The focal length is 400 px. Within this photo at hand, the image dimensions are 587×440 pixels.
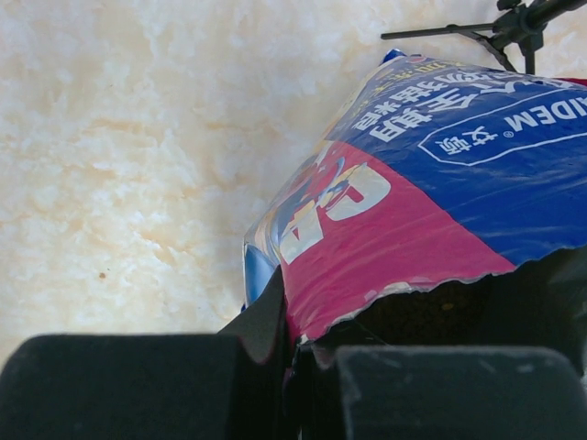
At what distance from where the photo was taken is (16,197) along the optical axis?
41.3cm

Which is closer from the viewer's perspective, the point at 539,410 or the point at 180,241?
the point at 539,410

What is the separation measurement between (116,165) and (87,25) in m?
0.139

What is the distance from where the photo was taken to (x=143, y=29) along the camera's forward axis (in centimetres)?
38.9

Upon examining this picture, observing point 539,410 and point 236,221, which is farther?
point 236,221

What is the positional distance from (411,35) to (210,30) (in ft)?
0.648

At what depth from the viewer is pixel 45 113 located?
15.77 inches

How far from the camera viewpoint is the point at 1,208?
41.5 cm

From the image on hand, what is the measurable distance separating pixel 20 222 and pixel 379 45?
1.355 ft

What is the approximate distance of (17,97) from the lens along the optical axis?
39.9 centimetres

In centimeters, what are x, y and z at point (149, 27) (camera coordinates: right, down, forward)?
(-14.2, -18.9, 38.9)

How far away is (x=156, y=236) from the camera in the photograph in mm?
418

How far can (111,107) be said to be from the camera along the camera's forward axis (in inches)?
15.73

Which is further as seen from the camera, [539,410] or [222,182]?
[222,182]

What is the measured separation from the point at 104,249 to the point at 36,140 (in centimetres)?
13.0

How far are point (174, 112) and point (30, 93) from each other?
14.7 cm

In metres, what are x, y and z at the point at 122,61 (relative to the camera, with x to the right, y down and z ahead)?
(-0.170, -0.158, 0.393)

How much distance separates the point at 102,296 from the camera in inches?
16.84

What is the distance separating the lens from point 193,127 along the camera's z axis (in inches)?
15.83

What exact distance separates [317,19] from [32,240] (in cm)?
37.3

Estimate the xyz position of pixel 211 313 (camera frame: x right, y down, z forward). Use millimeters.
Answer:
(-89, 101, 430)
